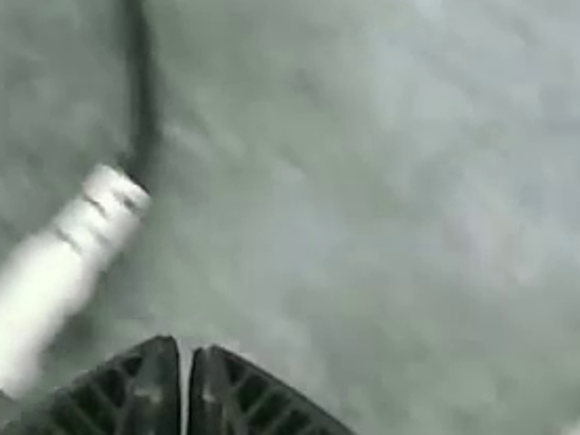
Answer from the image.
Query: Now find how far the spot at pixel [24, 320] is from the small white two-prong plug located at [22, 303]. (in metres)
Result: My estimate is 0.003 metres.
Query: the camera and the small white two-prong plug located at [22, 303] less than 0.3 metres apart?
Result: yep
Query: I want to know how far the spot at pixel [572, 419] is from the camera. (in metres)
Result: Around 0.185 metres.
